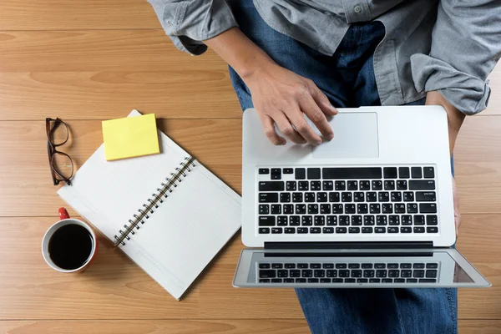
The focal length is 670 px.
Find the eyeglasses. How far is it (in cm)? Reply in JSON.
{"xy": [56, 155], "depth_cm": 127.5}
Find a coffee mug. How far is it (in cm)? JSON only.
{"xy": [68, 244], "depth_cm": 120.5}
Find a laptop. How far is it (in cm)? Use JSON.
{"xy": [353, 206], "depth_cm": 103.2}
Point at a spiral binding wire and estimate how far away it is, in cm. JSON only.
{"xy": [154, 200], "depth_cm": 123.8}
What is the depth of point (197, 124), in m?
1.274
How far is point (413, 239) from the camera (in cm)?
101.5
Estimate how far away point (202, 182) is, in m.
1.244
